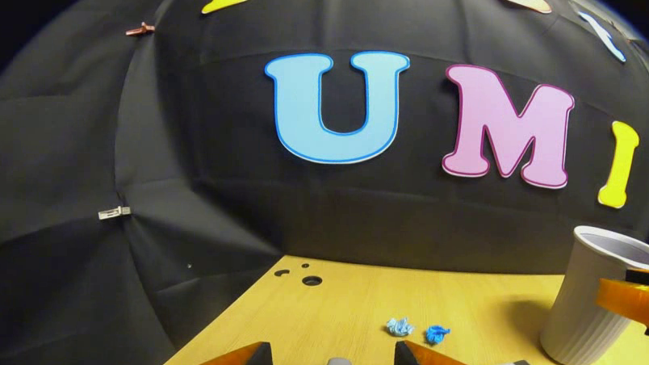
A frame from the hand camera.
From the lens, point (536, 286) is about 474 millimeters away.
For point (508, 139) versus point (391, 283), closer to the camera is point (508, 139).
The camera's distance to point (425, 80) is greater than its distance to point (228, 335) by 143 millimeters.
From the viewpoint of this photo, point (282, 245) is 679 millimeters away.
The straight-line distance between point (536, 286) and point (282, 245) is 738 millimeters.
